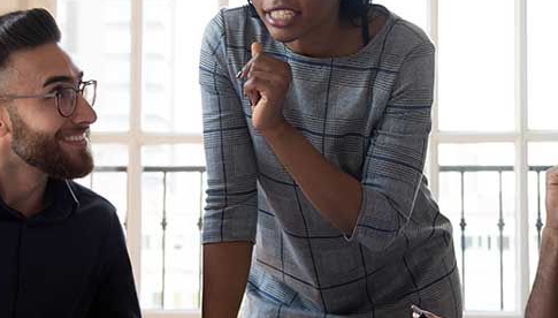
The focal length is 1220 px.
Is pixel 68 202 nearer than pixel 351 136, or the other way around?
pixel 351 136

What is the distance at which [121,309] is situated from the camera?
244cm

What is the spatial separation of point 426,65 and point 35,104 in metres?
0.87

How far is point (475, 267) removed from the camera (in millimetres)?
4572

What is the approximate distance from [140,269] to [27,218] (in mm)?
2001

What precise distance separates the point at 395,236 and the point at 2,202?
816mm

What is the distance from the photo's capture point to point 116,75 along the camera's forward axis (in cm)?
441

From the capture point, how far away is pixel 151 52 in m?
4.40

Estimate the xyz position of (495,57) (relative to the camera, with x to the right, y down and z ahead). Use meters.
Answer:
(0.76, -0.36, 4.28)

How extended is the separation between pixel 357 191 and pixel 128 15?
8.55 ft

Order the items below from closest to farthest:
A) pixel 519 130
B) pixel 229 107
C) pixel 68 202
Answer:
1. pixel 229 107
2. pixel 68 202
3. pixel 519 130

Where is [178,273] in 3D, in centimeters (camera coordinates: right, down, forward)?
(-38, 43, 457)

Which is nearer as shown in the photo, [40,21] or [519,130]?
[40,21]

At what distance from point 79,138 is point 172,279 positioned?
6.96ft

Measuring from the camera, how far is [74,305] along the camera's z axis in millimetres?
2377

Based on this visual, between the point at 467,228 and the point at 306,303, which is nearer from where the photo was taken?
the point at 306,303

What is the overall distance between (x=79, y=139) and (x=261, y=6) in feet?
2.22

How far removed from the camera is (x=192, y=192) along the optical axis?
15.2 ft

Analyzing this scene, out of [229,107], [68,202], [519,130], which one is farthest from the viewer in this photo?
[519,130]

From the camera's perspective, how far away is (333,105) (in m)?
2.08

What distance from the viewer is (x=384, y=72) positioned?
207 centimetres

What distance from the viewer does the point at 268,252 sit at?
7.05ft

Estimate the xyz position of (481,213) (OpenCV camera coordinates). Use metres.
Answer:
(0.76, 0.20, 4.56)
